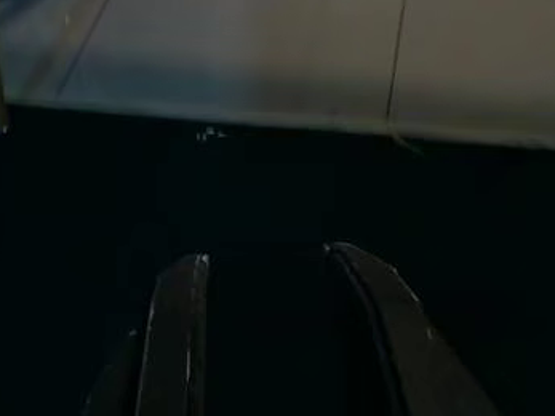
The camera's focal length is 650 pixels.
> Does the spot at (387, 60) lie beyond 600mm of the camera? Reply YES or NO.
YES
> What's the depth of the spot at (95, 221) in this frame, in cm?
About 95.2cm.
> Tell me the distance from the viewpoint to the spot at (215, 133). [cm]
I'd say 102.2cm.
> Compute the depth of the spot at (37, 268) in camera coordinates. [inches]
Somewhere near 36.1in.
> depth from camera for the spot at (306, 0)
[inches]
Depth: 46.3in.
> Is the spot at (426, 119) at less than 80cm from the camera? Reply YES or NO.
NO
